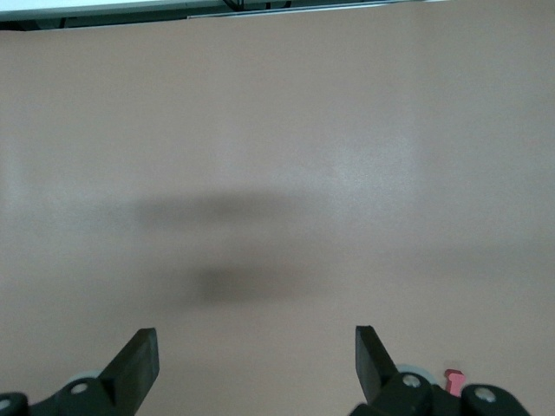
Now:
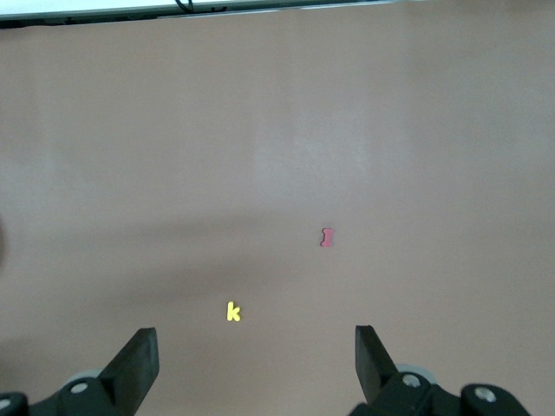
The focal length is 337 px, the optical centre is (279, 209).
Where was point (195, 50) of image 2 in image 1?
[247, 73]
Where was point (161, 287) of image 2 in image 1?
out of view
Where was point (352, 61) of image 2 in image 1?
[507, 94]
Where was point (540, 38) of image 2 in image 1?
out of view
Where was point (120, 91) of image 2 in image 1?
[125, 136]
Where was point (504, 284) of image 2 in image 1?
out of view
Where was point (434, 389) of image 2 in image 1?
on the gripper
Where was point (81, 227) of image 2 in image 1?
[56, 346]
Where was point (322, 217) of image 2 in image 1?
[443, 352]
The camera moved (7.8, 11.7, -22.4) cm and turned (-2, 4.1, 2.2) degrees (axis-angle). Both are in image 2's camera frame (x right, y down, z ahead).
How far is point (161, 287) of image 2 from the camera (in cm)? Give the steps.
In image 1: out of view, so can't triangulate
Estimated depth ≈ 58.7 cm
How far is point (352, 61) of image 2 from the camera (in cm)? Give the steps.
In image 1: (507, 94)
Lens distortion: small
With the camera's turn undone = (507, 94) rotated by (2, -4.1, -2.2) degrees = (471, 78)
Disparity in x = 471 - 352 = 119 px
Pixels from centre = 471 - 279 = 192 px
Depth = (focal length × move right - pixels from centre × move ahead) / disparity = (337 × 7.8 - 192 × (-22.4)) / 119 = (2628.6 - (-4300.8)) / 119 = 6929.4 / 119 = 58.2 cm
